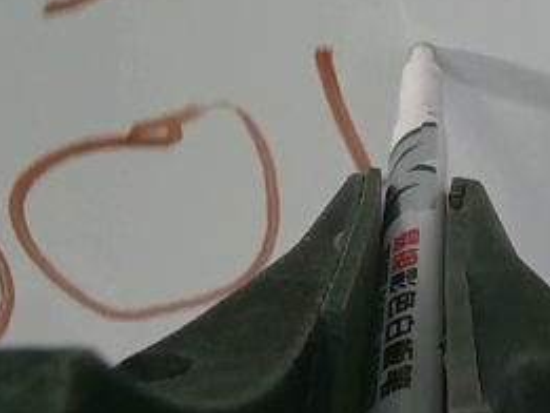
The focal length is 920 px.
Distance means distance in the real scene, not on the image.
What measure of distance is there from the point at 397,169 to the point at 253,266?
0.278ft

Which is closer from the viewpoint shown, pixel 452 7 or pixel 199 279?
pixel 452 7

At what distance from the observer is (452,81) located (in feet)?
0.624

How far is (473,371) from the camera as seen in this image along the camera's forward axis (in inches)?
2.94

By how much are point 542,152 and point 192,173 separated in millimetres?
78

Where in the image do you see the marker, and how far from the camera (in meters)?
(407, 287), 0.118 meters

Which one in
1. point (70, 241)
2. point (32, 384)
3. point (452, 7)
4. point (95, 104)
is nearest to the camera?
point (32, 384)

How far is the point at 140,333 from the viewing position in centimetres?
24.2

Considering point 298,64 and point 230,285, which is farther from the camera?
point 230,285

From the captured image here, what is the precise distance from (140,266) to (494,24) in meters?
0.103

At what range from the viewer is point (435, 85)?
17.3 cm

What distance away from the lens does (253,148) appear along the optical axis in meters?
0.207

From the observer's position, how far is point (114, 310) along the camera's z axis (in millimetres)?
239

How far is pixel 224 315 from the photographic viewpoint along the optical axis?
0.093 meters

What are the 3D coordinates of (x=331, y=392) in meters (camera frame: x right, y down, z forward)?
(0.005, 0.016, 0.083)

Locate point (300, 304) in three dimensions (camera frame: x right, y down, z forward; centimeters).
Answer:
(0.3, 1.0, 9.5)

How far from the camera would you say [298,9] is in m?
0.187
